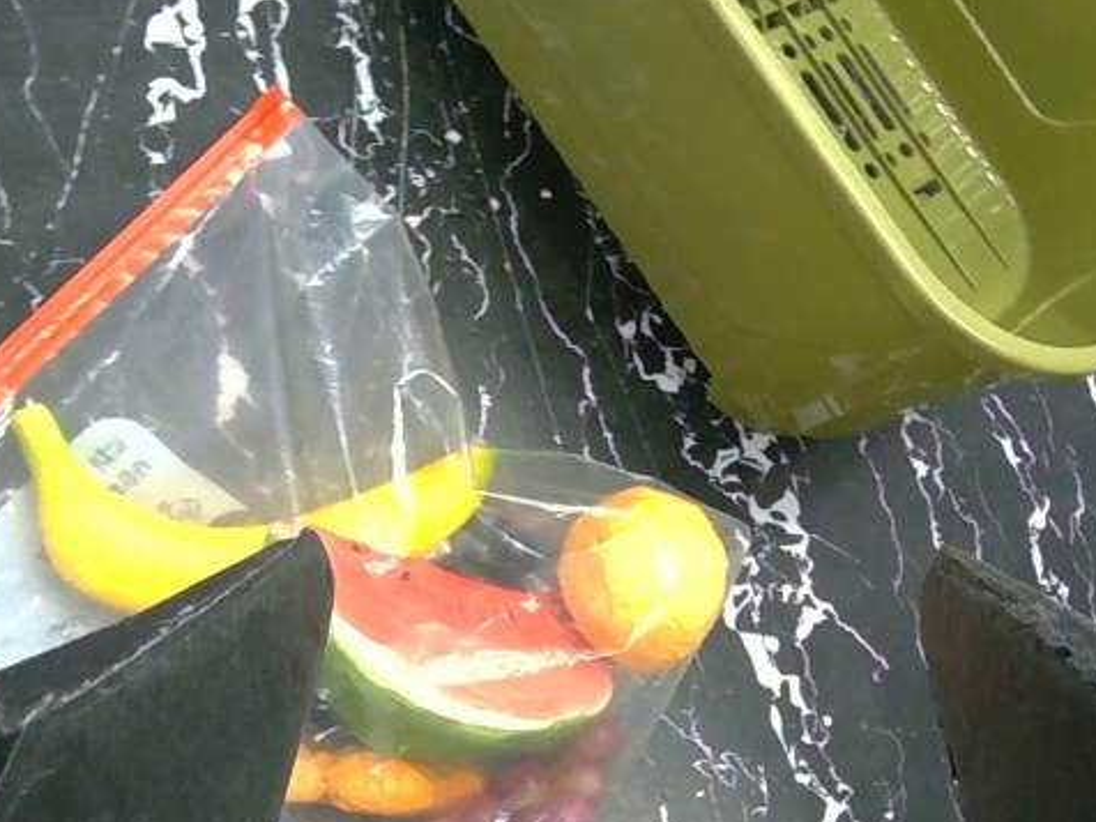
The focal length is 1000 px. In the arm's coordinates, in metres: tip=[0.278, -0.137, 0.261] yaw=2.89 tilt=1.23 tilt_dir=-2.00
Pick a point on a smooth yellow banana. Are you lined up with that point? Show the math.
Smooth yellow banana: pixel (130, 556)
Where the gripper would land if lowered straight down: (386, 660)
Error right in the picture ≈ -0.071 m
Error up in the picture ≈ 0.031 m
Picture right, in the arm's axes = (cos(yaw), sin(yaw)) = (cos(2.89), sin(2.89)) = (-0.969, 0.249)
Picture up, in the arm's axes = (-sin(yaw), cos(yaw)) = (-0.249, -0.969)
Move = error right × picture right + error up × picture up = -0.071 × (-0.969, 0.249) + 0.031 × (-0.249, -0.969) = (0.061, -0.048) m
Target = tip + move = (0.278, -0.137) + (0.061, -0.048) = (0.339, -0.185) m
Distance to move = √(0.061² + (-0.048)²) = 0.078 m
Lined up (within 0.02 m)? 0.078 ≥ 0.02, so no
